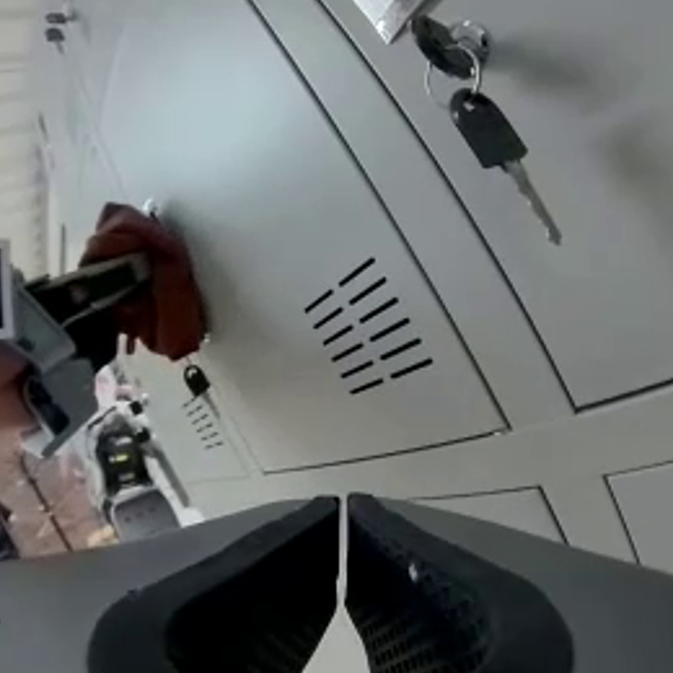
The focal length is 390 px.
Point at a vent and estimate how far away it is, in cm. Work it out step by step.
Position in the image: (361, 324)
Endpoints: (339, 283), (391, 381)
Size in pixels = sqrt((391 - 339)^2 + (381 - 283)^2) = 111 px
Actual size ≈ 5.9 cm
Distance from the camera = focal length * actual size / size in pixels = 390 * 5.9 / 111 = 20.7 cm
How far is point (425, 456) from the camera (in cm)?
20.0
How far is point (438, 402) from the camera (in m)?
0.18
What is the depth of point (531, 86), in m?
0.12
